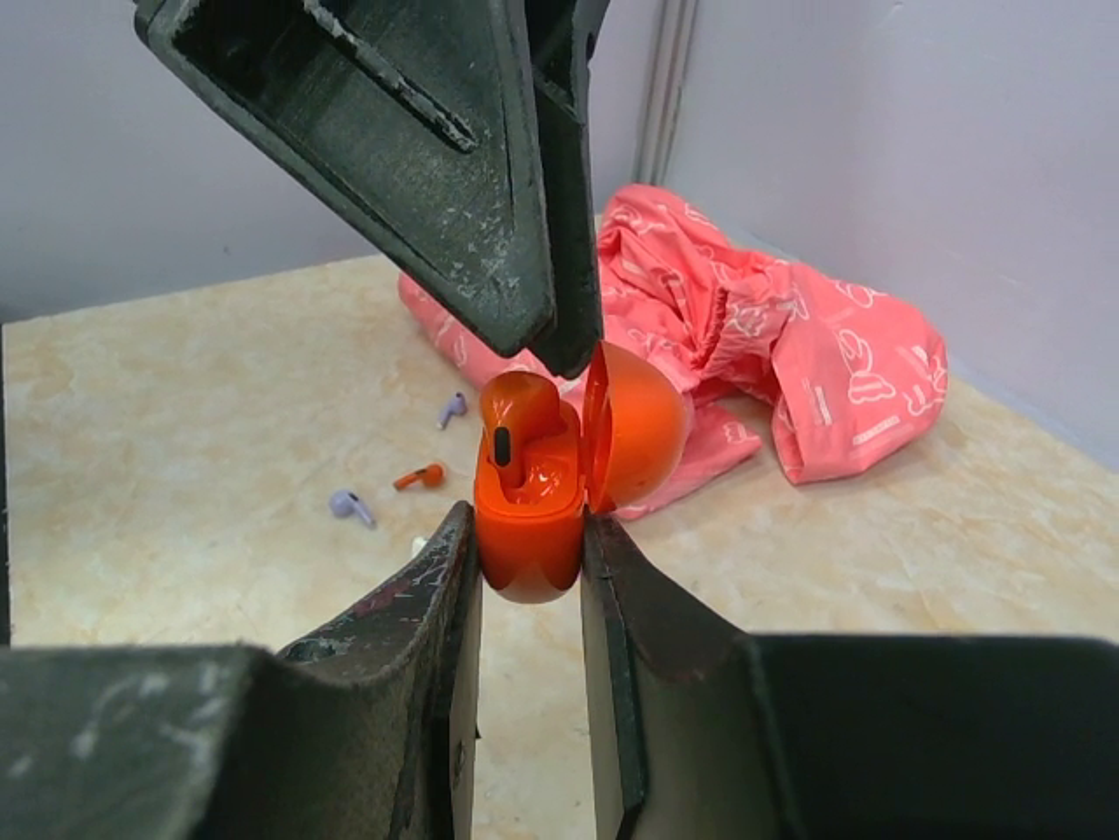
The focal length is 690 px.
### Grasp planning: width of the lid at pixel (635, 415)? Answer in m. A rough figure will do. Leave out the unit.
0.02

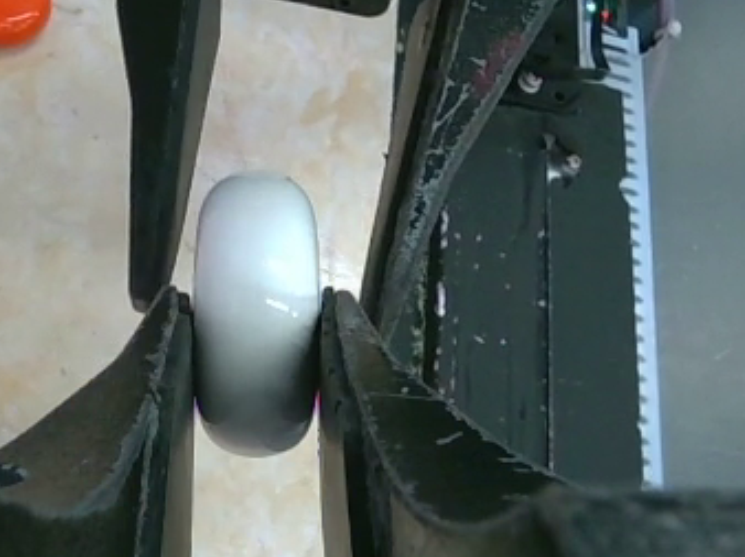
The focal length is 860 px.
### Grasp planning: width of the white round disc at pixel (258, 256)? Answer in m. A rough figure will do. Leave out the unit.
0.02

